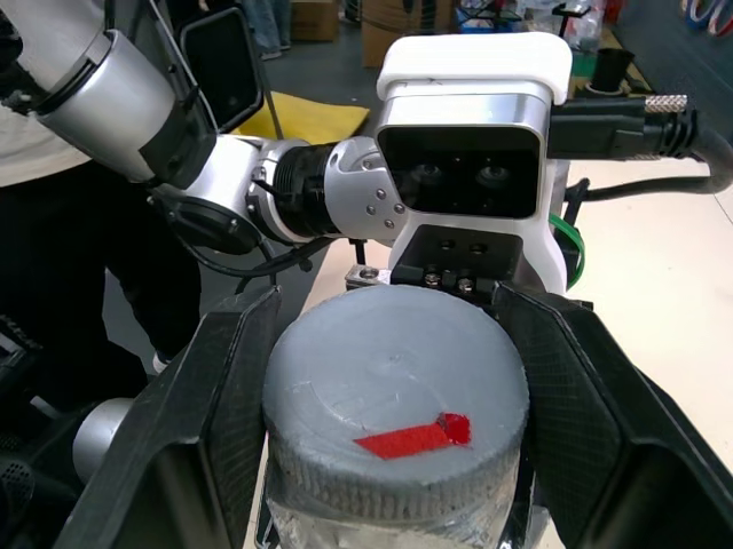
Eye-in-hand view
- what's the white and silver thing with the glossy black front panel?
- It looks like a camera or sensor unit mounted on the robot arm.
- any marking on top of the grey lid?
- Yes, there's a strip of red tape or similar material stuck on it.
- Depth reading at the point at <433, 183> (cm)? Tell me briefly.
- Depth: 13.6 centimeters.
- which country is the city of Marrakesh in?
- Morocco
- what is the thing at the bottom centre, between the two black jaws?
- It's a clear container with a grey screw-on lid.
